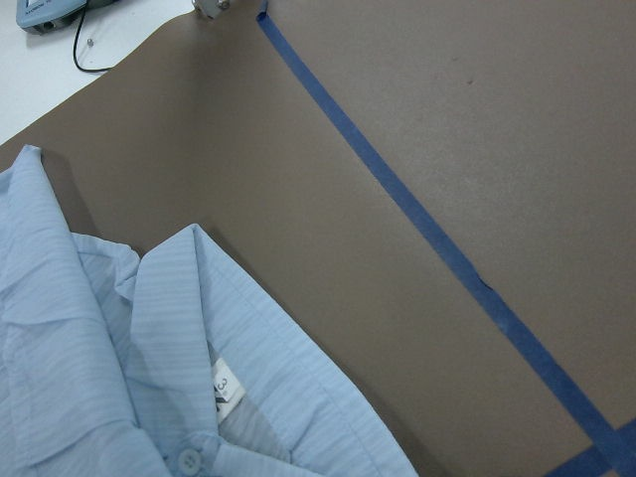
Looking through the camera, pixel <230, 398> is about 9 inches away.
Measured from the camera, pixel <132, 78> is 15 inches away.
From pixel <493, 308> to pixel <142, 378> it is 8 inches.
The distance separating pixel <132, 78> and pixel <230, 398> is roughly 11 inches.
The distance from pixel <123, 152> to pixel <456, 248> is 10 inches.
